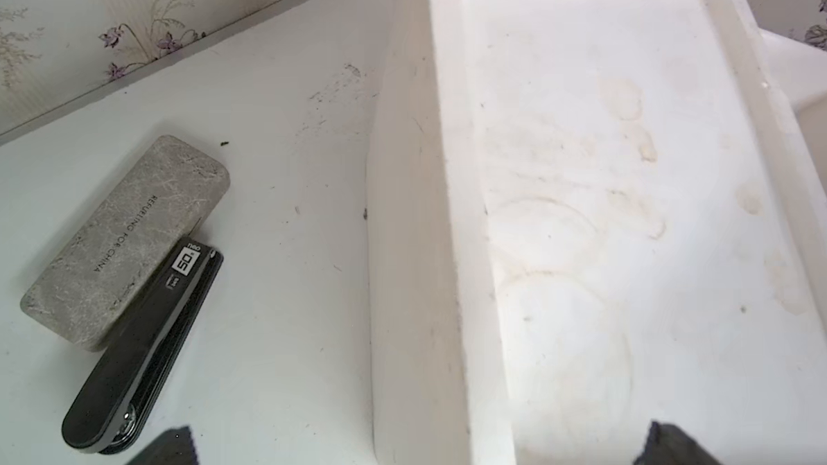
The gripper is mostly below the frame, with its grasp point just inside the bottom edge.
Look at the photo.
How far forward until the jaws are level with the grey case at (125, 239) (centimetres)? 24.7 cm
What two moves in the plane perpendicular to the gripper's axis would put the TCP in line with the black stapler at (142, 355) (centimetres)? left 19.4 cm, down 15.5 cm
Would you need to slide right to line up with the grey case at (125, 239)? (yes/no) no
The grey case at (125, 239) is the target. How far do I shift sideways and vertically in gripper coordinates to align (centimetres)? left 23.2 cm, down 10.9 cm
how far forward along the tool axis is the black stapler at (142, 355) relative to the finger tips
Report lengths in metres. 0.178 m
